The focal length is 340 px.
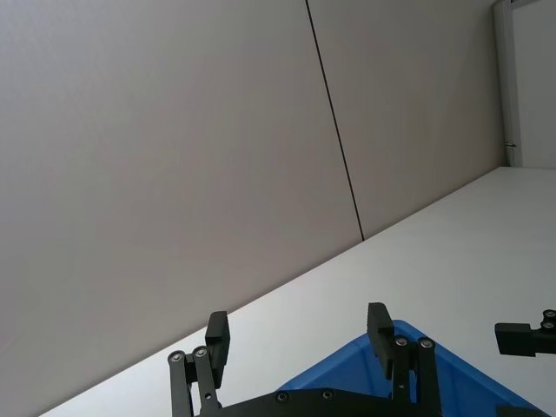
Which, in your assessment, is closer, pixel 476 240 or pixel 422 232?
pixel 476 240

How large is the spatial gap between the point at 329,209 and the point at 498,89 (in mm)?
500

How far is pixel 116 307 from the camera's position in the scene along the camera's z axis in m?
0.448

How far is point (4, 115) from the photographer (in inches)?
14.82

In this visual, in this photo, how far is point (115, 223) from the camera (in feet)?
1.424

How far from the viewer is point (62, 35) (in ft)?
1.295

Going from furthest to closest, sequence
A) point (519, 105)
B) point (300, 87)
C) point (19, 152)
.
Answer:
1. point (519, 105)
2. point (300, 87)
3. point (19, 152)

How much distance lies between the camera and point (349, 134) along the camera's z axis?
599 mm

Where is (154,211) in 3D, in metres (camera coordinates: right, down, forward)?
(-0.167, 0.011, 0.455)

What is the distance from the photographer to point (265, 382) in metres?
0.390

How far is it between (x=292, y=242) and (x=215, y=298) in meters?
0.152

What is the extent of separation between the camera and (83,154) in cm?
41.3

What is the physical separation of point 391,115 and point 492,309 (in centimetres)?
37.4

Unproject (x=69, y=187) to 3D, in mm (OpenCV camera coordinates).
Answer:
(-252, -19, 406)

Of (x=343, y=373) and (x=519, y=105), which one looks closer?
(x=343, y=373)

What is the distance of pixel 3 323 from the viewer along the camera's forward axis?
38.9 cm

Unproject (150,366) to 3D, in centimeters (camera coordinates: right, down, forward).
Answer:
(-17.5, 22.1, 46.2)

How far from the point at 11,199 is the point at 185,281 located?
0.230m

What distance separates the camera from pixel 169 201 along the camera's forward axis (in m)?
0.464

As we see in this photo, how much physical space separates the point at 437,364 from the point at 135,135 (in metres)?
0.417

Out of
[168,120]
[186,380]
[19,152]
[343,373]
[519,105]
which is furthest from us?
[519,105]

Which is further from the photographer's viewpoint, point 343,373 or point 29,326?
point 29,326

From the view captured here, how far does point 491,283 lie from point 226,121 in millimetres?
424
